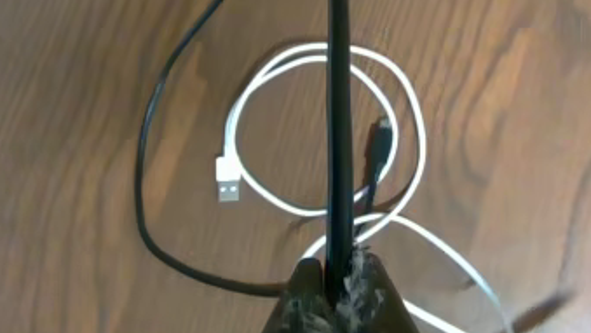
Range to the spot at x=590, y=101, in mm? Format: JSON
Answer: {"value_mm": 313}
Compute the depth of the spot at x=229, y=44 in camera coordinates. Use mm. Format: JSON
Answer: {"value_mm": 361}
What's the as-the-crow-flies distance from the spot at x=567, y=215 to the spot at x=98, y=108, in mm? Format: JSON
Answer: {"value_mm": 293}
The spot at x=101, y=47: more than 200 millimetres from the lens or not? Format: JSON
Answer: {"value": true}
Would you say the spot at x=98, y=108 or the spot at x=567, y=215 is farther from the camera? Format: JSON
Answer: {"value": "spot at x=98, y=108"}
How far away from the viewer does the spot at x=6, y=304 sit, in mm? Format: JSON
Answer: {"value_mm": 366}
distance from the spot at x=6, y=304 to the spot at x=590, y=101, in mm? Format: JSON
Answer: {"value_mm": 371}
